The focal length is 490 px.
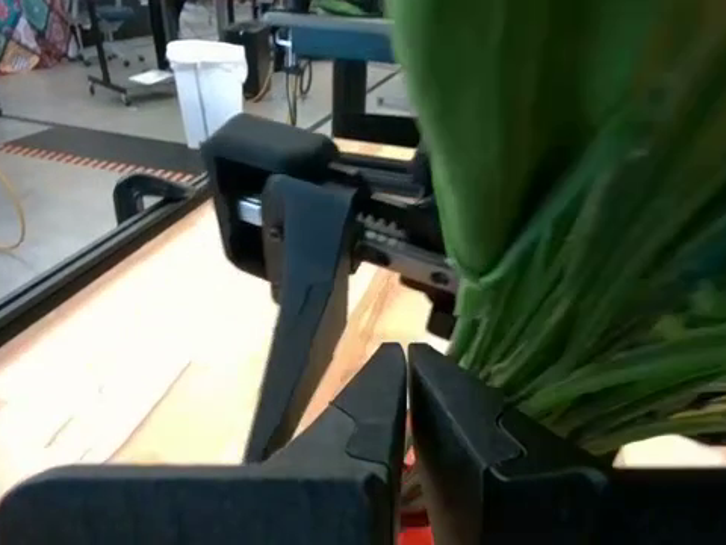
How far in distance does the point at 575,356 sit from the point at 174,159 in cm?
314.0

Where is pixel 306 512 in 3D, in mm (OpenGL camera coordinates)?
(-4, -17, -35)

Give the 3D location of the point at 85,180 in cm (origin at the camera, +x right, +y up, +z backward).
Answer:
(-148.7, 49.0, -260.6)

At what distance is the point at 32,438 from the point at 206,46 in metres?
3.13

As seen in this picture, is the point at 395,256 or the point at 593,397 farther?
the point at 395,256

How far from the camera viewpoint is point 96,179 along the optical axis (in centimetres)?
263.1

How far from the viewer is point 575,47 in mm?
78

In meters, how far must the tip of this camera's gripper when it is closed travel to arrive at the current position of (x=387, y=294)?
0.29

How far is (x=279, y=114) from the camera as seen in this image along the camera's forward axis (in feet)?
10.56

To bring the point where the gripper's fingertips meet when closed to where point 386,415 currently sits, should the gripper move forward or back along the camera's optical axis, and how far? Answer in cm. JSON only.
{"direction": "back", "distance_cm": 3.9}

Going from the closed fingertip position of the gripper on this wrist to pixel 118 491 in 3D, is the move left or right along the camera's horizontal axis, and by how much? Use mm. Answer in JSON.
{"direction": "left", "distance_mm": 28}

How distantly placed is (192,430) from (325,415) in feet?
0.77

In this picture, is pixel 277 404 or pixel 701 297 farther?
pixel 277 404

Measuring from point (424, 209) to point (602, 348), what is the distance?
7.4 cm

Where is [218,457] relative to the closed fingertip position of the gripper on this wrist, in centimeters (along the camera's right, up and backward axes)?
(-8.8, -8.0, -15.3)

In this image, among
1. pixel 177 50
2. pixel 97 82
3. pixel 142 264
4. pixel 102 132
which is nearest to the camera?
pixel 142 264

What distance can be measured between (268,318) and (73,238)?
2.10 metres

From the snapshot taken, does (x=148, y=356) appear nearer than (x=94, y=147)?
Yes

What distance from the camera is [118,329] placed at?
345 mm

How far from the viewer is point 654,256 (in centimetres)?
9.0

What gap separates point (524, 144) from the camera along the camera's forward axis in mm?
88

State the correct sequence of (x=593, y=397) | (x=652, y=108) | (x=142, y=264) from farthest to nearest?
(x=142, y=264), (x=593, y=397), (x=652, y=108)

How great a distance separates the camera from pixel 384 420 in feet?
0.23

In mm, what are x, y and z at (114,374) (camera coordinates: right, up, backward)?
(-158, -65, -308)

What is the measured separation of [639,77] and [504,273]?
0.04m

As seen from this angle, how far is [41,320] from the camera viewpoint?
0.35 meters

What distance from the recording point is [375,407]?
73 millimetres
